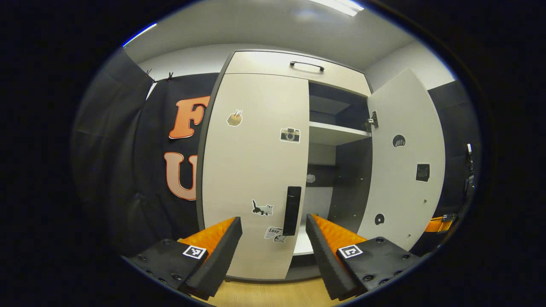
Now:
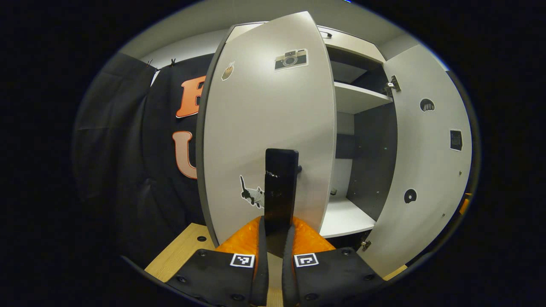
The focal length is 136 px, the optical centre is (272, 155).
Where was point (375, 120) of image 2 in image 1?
[354, 153]
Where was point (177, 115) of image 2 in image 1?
[170, 135]
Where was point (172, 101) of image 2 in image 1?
[166, 119]
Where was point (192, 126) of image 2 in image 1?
[185, 150]
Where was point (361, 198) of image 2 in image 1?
[340, 220]
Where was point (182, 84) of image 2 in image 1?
[177, 103]
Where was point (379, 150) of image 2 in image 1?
[356, 180]
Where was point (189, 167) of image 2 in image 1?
[180, 188]
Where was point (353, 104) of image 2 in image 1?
[335, 138]
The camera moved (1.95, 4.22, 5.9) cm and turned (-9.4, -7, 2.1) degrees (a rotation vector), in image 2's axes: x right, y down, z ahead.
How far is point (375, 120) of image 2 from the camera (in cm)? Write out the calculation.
In image 1: (354, 153)
Lens distortion: too large to triangulate
Depth: about 35.2 cm
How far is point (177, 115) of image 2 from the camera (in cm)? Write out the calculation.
In image 1: (170, 135)
Lens distortion: too large to triangulate
Depth: about 62.7 cm
